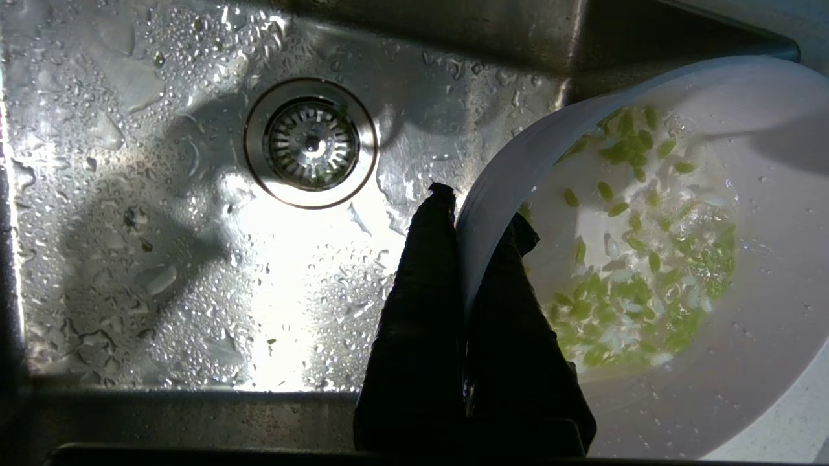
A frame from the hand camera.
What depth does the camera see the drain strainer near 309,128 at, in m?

0.379 meters

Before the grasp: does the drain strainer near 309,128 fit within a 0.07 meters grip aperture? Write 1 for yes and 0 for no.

0

